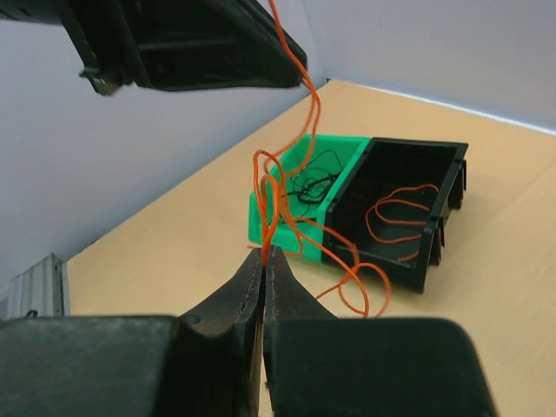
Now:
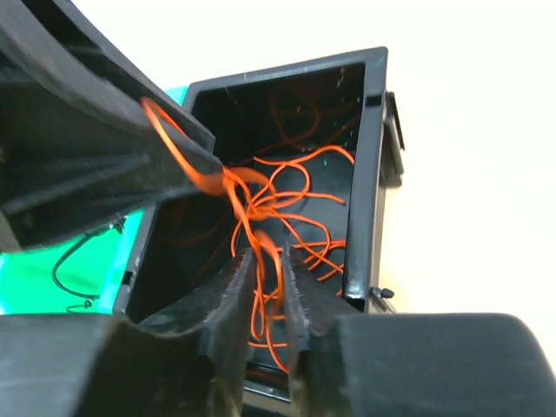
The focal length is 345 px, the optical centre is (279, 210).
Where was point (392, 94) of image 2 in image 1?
[465, 160]
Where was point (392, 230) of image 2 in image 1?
[449, 227]
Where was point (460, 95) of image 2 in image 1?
[501, 179]
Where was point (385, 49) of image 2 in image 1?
[467, 144]
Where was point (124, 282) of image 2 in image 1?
[332, 202]
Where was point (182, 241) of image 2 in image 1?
[352, 199]
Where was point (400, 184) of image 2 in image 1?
[459, 207]
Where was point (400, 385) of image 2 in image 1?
on the gripper
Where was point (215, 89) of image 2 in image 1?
[385, 142]
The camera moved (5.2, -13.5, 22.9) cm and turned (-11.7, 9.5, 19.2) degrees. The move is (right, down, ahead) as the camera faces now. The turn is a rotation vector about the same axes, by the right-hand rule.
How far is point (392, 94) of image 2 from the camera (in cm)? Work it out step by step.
In image 1: (465, 160)
Lens distortion: small
Corrected for the turn = (465, 160) rotated by (11.7, -9.5, -19.2) degrees = (369, 42)
Parallax in y = 42 - 94 = -52 px
Pixels from centre = 42 - 210 = -168 px
Depth = (focal length * move down - pixels from centre * move ahead) / parallax = (345 * (-13.5) - (-168) * 22.9) / (-52) = (-4657.5 - (-3847.2)) / (-52) = -810.3 / (-52) = 15.6 cm
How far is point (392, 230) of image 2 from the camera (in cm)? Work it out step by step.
In image 1: (449, 227)
Lens distortion: small
Corrected for the turn = (449, 227) rotated by (11.7, -9.5, -19.2) degrees = (372, 113)
Parallax in y = 113 - 230 = -117 px
Pixels from centre = 113 - 210 = -97 px
Depth = (focal length * move down - pixels from centre * move ahead) / parallax = (345 * (-13.5) - (-97) * 22.9) / (-117) = (-4657.5 - (-2221.3)) / (-117) = -2436.2 / (-117) = 20.8 cm
